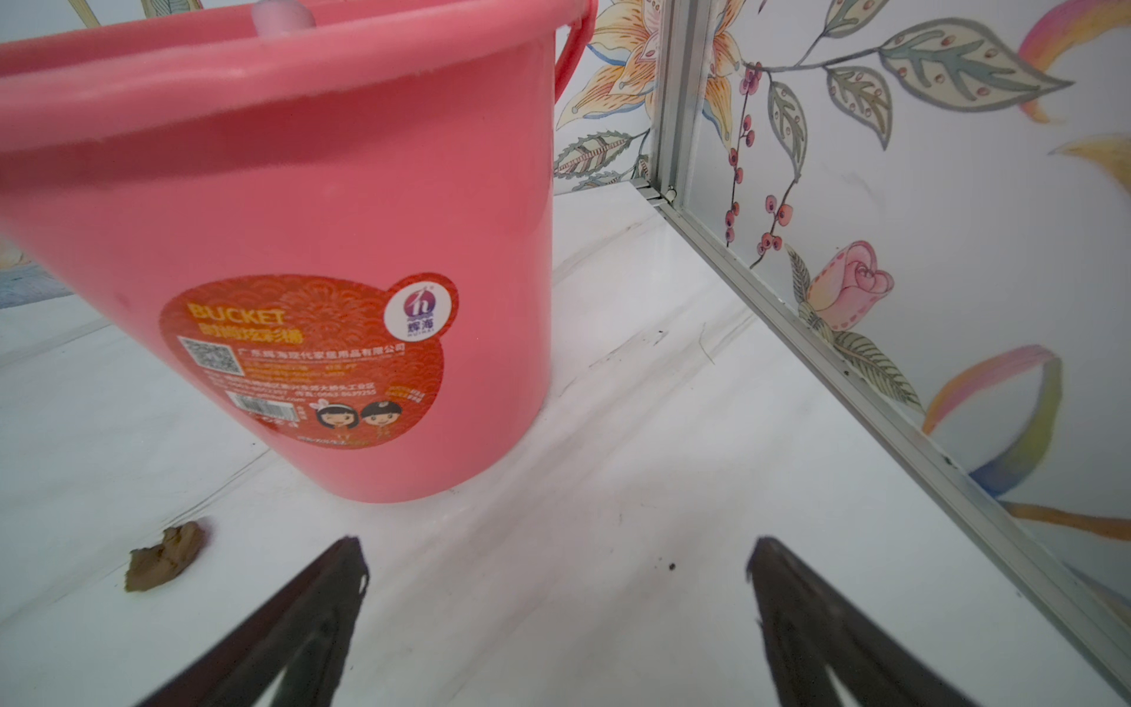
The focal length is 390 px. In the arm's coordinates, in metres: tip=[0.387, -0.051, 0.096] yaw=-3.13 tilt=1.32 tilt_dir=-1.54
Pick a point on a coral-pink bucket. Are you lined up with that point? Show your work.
Coral-pink bucket: pixel (306, 182)
Spot straight below the gripper: (572, 663)
Gap right in the image ~ -0.052 m
Gap up in the image ~ 0.051 m
Image right, in the arm's axes = (cos(yaw), sin(yaw)) = (cos(-3.13), sin(-3.13)) = (-1.000, -0.012)
Image up, in the arm's axes = (-sin(yaw), cos(yaw)) = (0.012, -1.000)
Move = gap right * image right + gap up * image up = -0.052 * (-1.000, -0.012) + 0.051 * (0.012, -1.000) = (0.053, -0.050) m
Goal = tip + move = (0.387, -0.051) + (0.053, -0.050) = (0.440, -0.101) m
Length of the move = sqrt(0.053**2 + (-0.050)**2) = 0.073 m
Lined up (within 0.02 m)? 0.073 >= 0.02, so no
